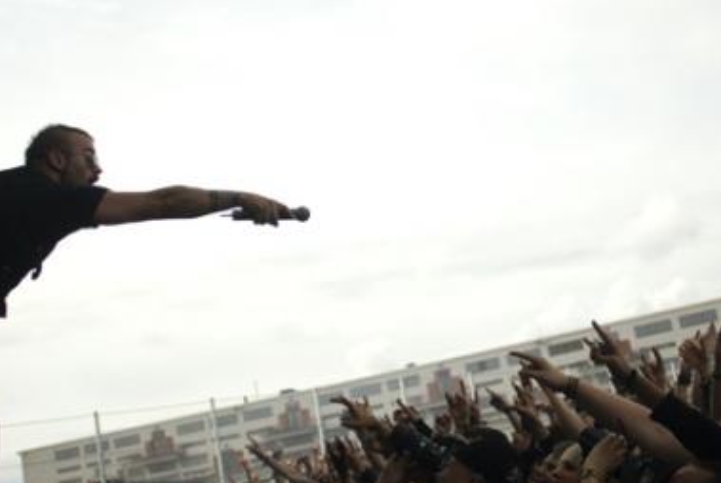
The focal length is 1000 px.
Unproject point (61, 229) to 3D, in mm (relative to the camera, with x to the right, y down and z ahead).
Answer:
(-960, -40, 3260)

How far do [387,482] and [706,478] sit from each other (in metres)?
1.02

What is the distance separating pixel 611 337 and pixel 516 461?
111 centimetres

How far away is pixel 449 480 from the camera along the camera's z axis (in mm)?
3344

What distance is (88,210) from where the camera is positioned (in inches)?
126

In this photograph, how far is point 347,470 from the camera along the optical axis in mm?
4839

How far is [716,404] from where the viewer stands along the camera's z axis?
4.45 m

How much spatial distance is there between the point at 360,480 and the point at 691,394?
1971 millimetres

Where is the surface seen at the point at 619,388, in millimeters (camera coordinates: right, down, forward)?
(1225, 698, 4670)

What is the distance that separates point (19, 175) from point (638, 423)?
2.34 metres

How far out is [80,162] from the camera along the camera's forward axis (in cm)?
349

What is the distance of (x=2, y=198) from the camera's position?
3.26 metres

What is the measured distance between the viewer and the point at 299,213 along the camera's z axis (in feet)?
11.3

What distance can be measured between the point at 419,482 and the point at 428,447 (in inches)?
12.8

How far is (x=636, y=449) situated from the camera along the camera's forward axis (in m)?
3.77

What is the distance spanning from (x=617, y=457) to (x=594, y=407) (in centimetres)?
42

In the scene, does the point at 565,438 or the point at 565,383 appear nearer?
the point at 565,383

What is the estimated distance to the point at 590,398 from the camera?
12.3 feet

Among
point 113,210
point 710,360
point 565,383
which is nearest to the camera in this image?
point 113,210

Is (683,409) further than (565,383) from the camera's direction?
No

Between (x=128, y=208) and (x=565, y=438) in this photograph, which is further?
(x=565, y=438)

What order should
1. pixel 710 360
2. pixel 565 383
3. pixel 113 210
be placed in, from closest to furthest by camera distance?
1. pixel 113 210
2. pixel 565 383
3. pixel 710 360

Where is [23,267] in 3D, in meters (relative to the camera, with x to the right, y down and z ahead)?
(-1.10, 0.08, 3.31)
